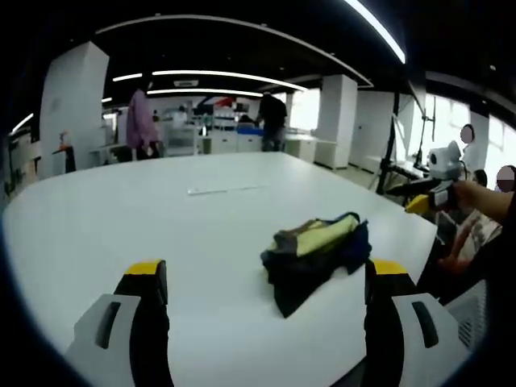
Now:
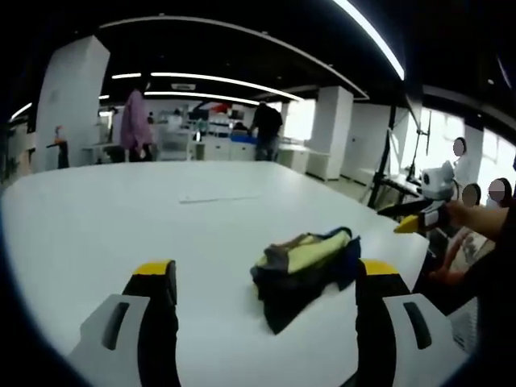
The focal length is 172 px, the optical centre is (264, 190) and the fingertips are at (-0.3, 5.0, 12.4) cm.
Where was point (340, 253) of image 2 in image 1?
[348, 237]
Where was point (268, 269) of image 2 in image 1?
[278, 253]
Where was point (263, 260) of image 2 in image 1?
[273, 245]
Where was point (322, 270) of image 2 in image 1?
[330, 253]
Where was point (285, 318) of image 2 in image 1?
[294, 301]
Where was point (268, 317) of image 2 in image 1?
[277, 300]
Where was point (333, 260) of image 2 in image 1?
[341, 243]
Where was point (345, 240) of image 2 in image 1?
[353, 224]
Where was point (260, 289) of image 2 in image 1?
[270, 272]
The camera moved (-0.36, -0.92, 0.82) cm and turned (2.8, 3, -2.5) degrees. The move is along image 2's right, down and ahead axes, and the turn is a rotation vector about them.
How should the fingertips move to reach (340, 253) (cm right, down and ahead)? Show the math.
Match in image 1: (348, 237)
Lens distortion: too large to triangulate
Estimated depth: about 28.3 cm
Right of the camera: about 14.2 cm
Down from the camera: about 11.8 cm
Offset = (right, down, depth) - fingertips = (14.2, 11.8, 28.3) - (-0.3, 5.0, 12.4) = (14.5, 6.8, 15.9) cm
Between the fingers? no
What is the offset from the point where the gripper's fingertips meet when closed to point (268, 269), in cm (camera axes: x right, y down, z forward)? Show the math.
Match in image 1: (278, 253)
Lens distortion: small
Without the rotation = (278, 253) rotated by (-2.8, -3, 2.5) degrees = (266, 263)
Shift in y = 263 - 269 = -6 px, too small to triangulate
Estimated depth: about 22.6 cm
Right of the camera: about 0.5 cm
Down from the camera: about 11.4 cm
Offset = (right, down, depth) - fingertips = (0.5, 11.4, 22.6) - (-0.3, 5.0, 12.4) = (0.8, 6.4, 10.2) cm
Between the fingers? no
